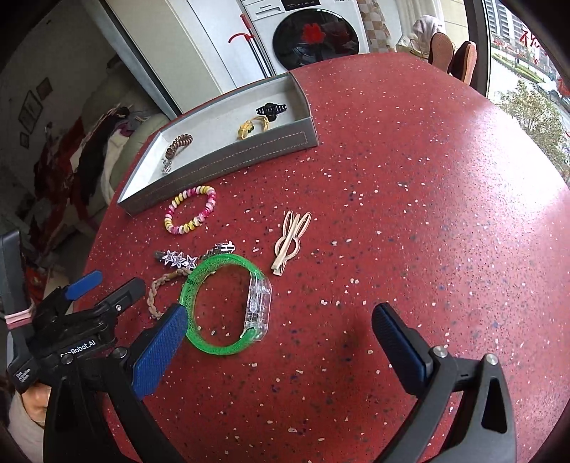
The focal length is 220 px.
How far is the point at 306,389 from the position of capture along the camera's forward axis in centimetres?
11.2

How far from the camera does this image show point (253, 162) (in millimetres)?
229

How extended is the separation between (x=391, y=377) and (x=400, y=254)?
81 millimetres

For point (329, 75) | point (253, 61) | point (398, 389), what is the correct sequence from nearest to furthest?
point (398, 389)
point (329, 75)
point (253, 61)

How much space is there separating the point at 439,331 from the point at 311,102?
12.57 inches

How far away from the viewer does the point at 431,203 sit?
141mm

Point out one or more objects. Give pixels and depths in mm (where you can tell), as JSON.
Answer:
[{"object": "round red speckled table", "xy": [409, 213], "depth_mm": 144}, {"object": "pink-yellow coil bracelet", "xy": [190, 210]}, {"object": "braided brown tie", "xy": [154, 289]}, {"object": "grey tray", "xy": [228, 157], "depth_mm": 218}, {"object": "star hair clip", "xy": [176, 259], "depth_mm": 189}, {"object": "beige clip", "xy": [290, 240], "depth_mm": 165}]

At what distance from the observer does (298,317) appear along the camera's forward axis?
0.138 meters

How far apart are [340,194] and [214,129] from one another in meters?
0.263

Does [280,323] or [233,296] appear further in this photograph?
[233,296]

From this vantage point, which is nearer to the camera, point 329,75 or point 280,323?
point 280,323

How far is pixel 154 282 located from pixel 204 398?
0.120 meters

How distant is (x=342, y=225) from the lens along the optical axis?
0.160 m

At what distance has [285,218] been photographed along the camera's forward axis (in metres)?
0.180

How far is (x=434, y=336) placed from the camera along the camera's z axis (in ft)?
0.326

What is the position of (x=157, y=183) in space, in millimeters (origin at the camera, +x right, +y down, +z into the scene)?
(-150, -74, 236)

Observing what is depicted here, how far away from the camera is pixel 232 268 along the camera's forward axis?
0.174 metres

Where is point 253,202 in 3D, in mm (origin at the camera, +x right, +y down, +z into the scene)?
(-24, -38, 204)
